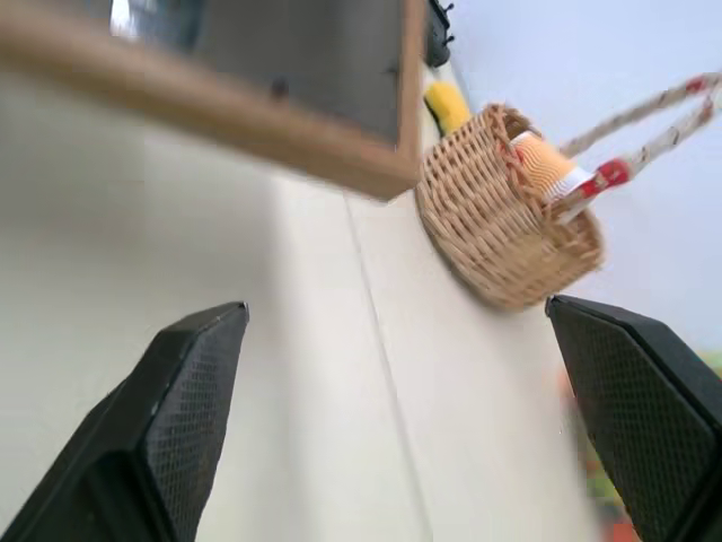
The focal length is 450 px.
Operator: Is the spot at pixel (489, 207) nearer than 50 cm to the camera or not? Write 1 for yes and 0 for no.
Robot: 1
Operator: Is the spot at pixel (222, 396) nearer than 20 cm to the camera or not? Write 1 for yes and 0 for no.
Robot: 1
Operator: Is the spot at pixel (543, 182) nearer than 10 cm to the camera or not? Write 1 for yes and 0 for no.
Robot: 0
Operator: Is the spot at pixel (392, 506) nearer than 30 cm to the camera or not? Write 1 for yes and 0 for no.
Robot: 1
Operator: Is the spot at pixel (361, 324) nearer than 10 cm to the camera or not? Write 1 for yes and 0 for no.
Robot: 0
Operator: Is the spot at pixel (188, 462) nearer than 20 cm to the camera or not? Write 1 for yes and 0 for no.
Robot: 1
